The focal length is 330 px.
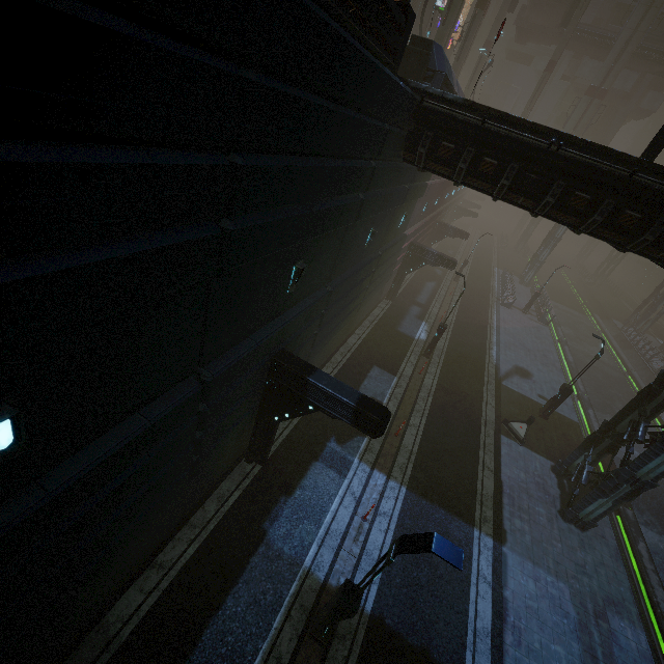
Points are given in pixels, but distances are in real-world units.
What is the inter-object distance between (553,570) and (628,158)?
13512 mm

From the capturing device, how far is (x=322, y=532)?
10.7m

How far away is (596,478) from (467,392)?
6.79 metres

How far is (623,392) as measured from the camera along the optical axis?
28.6m

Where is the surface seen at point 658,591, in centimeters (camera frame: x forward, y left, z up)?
(1310, -1288, -1026)

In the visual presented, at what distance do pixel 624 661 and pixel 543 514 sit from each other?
14.7 ft

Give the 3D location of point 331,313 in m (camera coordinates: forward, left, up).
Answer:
(13.05, 0.02, 0.71)

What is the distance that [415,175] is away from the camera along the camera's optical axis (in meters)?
14.7

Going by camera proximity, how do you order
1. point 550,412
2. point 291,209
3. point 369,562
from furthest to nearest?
point 550,412 > point 369,562 > point 291,209

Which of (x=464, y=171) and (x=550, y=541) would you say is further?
(x=550, y=541)

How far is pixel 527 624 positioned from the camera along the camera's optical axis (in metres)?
10.4

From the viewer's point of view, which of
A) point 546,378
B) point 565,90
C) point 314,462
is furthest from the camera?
point 565,90

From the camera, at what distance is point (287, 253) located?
297 inches

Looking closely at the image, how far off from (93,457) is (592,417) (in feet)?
90.5

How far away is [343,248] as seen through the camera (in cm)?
1113

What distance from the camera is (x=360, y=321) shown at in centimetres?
2220

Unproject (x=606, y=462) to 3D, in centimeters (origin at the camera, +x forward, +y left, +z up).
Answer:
(1880, -1554, -737)

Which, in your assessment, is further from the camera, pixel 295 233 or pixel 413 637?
pixel 413 637

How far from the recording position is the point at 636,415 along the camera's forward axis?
1362cm

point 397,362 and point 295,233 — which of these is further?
point 397,362

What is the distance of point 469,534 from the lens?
12.2 meters

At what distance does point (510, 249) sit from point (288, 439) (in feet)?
201

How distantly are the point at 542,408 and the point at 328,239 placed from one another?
17882mm
